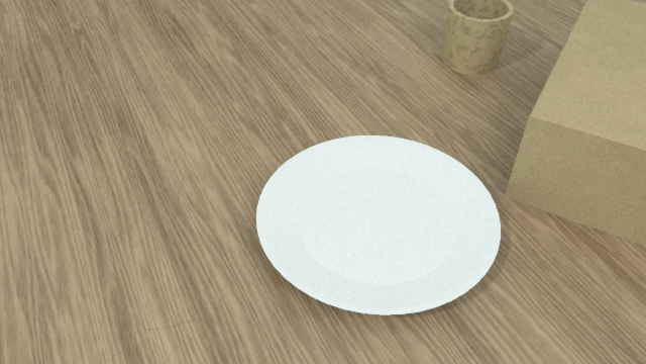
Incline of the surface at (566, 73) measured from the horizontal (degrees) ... 0 degrees
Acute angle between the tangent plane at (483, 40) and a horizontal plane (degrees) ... 89 degrees
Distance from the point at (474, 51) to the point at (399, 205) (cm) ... 16.7 centimetres
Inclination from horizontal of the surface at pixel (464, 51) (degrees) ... 87 degrees
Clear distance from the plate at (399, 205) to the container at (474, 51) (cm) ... 11.2 centimetres
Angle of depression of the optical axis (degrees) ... 44 degrees
